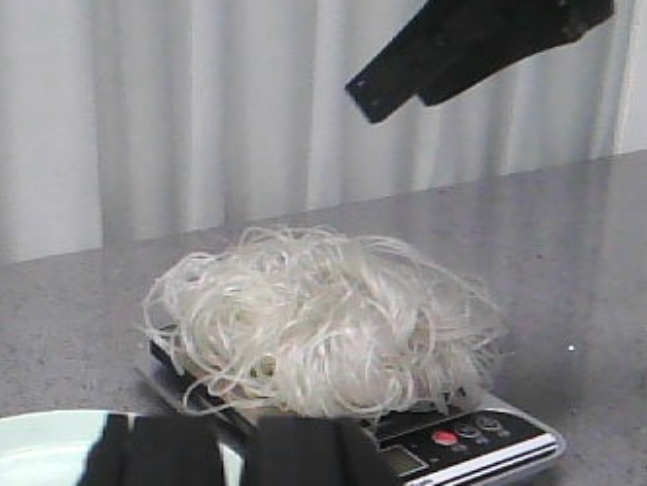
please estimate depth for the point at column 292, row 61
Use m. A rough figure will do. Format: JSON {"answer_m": 0.88}
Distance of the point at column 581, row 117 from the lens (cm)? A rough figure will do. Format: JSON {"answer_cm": 114}
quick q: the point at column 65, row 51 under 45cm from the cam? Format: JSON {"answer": false}
